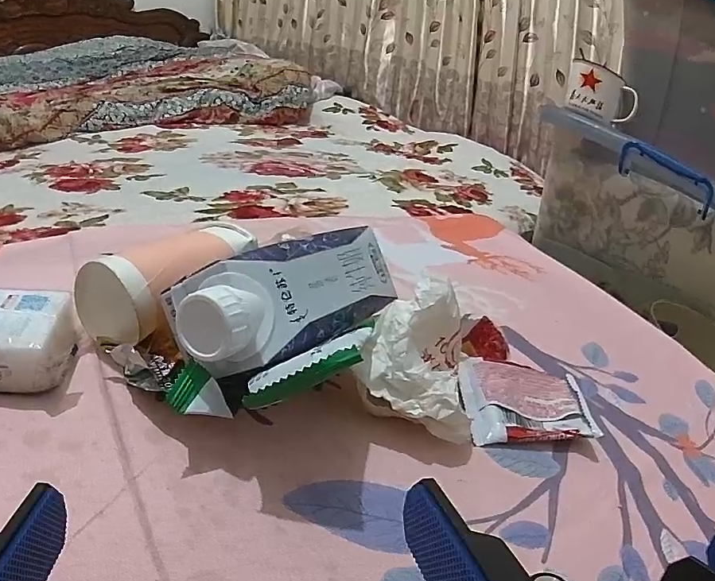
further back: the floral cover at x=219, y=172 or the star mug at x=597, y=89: the floral cover
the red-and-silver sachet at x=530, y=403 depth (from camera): 271 mm
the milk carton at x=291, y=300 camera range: 209 mm
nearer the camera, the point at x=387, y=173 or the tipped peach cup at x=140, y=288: the tipped peach cup at x=140, y=288
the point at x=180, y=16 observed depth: 2078 mm
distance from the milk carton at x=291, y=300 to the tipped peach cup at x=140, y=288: 77 mm
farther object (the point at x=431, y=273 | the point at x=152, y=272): the point at x=431, y=273
